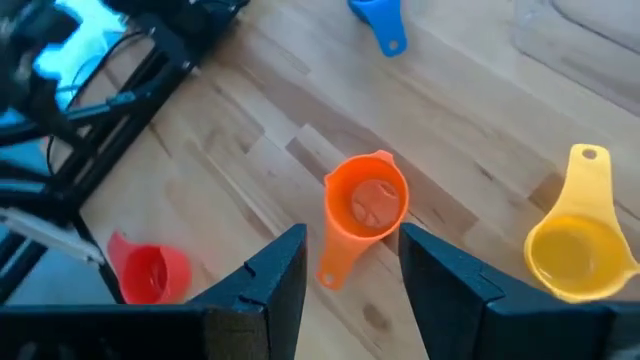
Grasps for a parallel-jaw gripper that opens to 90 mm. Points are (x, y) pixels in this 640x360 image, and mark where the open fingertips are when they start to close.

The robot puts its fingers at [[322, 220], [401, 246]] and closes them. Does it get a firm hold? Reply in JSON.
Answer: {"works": true}

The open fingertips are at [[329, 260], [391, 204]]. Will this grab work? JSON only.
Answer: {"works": false, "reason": "too_narrow"}

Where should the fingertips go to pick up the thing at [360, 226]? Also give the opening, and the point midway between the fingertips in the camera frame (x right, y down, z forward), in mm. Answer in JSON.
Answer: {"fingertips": [[318, 215], [362, 209]], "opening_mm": 50, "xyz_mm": [15, 35, 357]}

